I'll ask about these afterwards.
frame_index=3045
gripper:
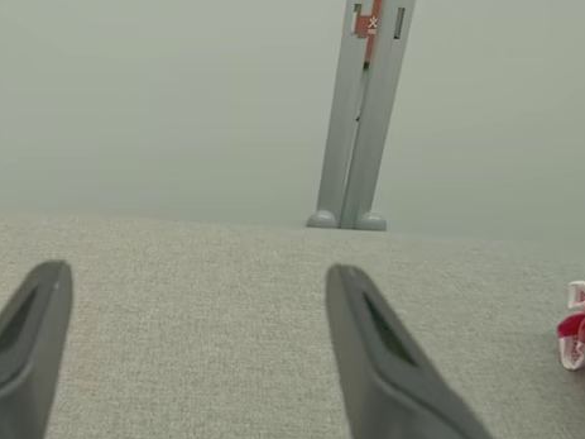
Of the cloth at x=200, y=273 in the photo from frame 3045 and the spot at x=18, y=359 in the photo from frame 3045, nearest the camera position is the spot at x=18, y=359 in the photo from frame 3045.
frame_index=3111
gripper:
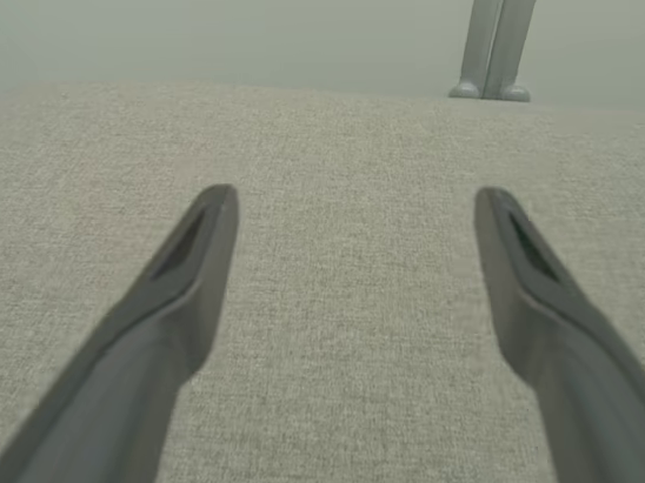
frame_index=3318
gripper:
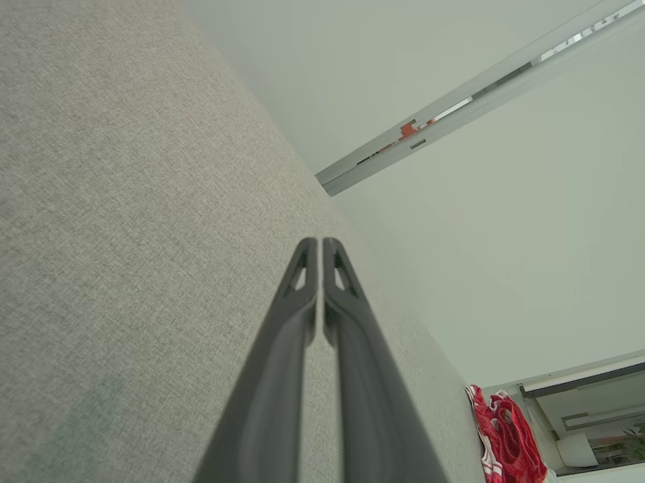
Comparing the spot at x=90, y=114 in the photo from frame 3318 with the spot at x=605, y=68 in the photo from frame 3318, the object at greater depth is the spot at x=605, y=68 in the photo from frame 3318.
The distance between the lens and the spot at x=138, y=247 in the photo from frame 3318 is one hundred eighty-two millimetres.
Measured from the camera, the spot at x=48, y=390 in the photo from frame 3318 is one hundred twenty-eight millimetres away.
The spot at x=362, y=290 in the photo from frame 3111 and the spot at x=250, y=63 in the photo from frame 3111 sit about five hundred thirty-one millimetres from each other.
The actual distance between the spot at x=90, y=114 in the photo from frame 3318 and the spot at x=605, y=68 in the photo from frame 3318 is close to eight hundred fifteen millimetres.
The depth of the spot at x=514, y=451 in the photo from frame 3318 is five hundred forty-nine millimetres.
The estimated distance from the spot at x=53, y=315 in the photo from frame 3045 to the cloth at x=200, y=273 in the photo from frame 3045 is three hundred twenty-five millimetres.
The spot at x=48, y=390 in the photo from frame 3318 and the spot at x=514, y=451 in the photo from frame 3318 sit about six hundred sixty-seven millimetres from each other.
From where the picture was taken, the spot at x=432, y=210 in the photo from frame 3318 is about eight hundred four millimetres away.
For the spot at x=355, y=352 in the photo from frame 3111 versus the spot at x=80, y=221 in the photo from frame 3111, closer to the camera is the spot at x=355, y=352 in the photo from frame 3111.
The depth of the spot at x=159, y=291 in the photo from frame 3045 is three hundred eighty-six millimetres.
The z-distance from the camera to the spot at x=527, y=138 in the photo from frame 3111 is three hundred fifty-eight millimetres.
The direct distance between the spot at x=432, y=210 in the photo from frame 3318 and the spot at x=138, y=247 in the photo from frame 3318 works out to seven hundred twenty-nine millimetres.
